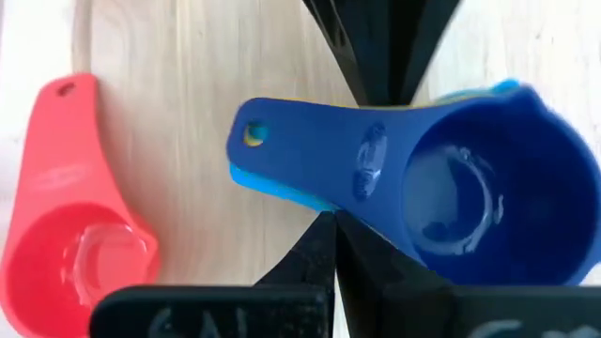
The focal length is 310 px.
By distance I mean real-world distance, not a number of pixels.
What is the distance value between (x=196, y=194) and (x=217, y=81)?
6.1cm

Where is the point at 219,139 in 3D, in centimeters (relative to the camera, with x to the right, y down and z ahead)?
(-4.3, -1.7, 16.1)

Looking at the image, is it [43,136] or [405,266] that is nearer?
[405,266]

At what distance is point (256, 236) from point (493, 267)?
4.30 inches

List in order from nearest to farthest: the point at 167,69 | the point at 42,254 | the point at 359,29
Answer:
the point at 359,29 < the point at 42,254 < the point at 167,69

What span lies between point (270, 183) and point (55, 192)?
96 mm

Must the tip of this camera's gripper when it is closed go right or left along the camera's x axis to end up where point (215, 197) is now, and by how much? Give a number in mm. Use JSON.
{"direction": "left", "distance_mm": 55}

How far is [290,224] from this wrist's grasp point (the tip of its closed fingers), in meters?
0.052

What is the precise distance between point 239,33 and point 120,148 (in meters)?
0.088

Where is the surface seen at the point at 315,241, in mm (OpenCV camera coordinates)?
(4, 18, 79)

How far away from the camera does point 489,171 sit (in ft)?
0.463

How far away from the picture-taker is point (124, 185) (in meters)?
0.157

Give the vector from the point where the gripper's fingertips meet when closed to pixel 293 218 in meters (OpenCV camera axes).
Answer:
(-0.015, 0.006, 0.049)

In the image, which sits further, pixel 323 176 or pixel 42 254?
pixel 42 254

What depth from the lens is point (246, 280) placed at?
155 mm

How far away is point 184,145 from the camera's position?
0.524ft

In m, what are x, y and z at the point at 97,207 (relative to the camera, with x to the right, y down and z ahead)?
(-0.088, 0.015, 0.130)

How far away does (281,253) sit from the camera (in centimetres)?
15.7

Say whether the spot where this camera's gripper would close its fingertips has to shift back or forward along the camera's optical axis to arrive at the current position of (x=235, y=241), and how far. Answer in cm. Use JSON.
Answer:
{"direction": "forward", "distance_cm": 4.7}

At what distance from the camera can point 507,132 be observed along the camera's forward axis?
0.124m

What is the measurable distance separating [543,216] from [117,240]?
0.192 m

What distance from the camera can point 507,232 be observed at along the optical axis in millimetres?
136

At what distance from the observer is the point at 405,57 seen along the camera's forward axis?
9.9 centimetres

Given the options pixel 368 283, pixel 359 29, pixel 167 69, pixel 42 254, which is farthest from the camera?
pixel 167 69

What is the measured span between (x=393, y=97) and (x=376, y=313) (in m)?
0.075

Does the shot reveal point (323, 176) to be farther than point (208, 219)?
No

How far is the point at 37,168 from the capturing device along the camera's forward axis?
13.3 cm
